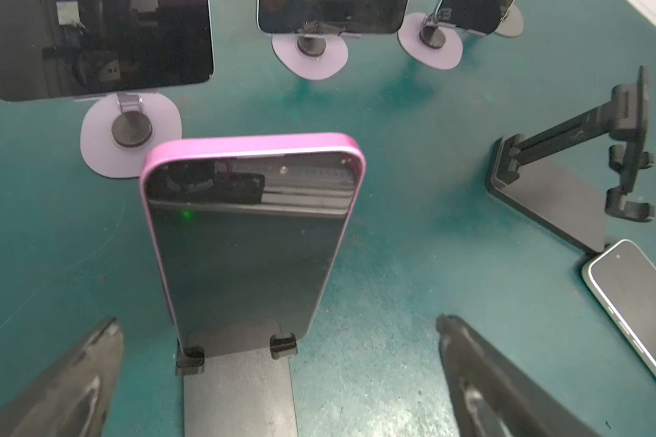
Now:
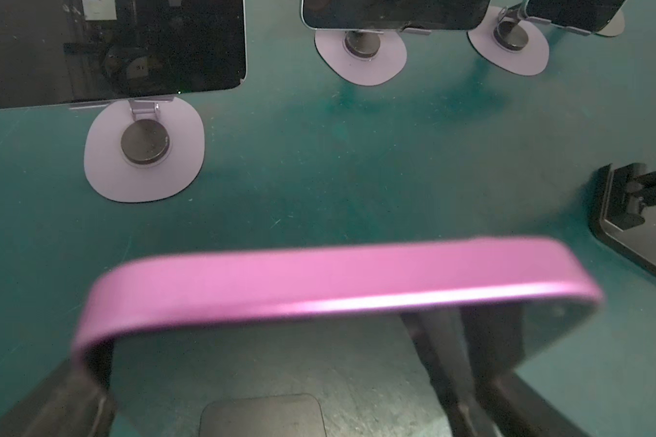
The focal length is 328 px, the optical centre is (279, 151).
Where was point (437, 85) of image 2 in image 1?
[372, 78]
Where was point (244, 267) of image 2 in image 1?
[208, 141]
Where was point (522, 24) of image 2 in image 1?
[440, 27]
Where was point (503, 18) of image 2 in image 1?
[426, 23]
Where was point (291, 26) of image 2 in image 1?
[250, 32]
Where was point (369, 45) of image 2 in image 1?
[316, 47]
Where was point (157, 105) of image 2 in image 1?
[140, 99]
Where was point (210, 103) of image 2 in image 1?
[184, 96]
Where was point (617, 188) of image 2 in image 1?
[504, 154]
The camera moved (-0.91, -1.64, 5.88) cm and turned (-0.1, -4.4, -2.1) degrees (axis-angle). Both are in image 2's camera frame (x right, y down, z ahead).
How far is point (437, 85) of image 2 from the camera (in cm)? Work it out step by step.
Match in image 1: (372, 78)
Lens distortion: small
With the camera's turn undone = (372, 78) rotated by (0.1, 4.4, 2.1) degrees = (403, 80)
Shift in x = 403 − 437 = -34 px
Pixels from centre = 403 − 279 = 124 px
Depth = (focal length × move right − pixels from centre × move ahead) ÷ shift = (328 × (-0.91) − 124 × 5.88) ÷ (-34) = (-298.48 − 729.12) ÷ (-34) = -1027.6 ÷ (-34) = 30.2 cm
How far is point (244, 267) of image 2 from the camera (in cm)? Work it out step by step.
Match in image 1: (208, 141)
Lens distortion: small, but non-square pixels can throw off triangulation
Depth by eye ≈ 3.9 cm
